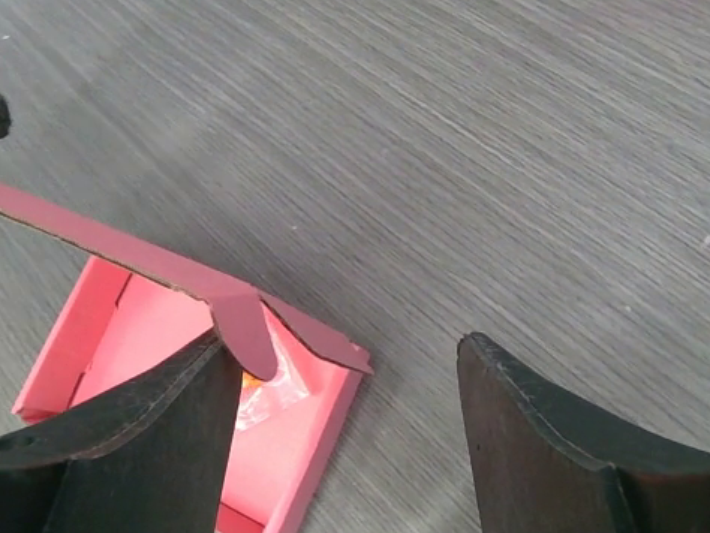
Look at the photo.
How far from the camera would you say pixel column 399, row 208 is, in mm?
Around 253 millimeters.
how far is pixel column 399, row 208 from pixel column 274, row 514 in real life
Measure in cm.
Around 13.1 centimeters.
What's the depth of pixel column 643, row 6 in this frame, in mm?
Around 251 millimeters.
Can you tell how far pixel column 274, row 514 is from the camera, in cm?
Around 20.8 centimeters.
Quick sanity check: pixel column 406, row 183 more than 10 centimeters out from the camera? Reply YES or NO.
YES.
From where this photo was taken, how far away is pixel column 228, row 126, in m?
Around 0.290 meters.
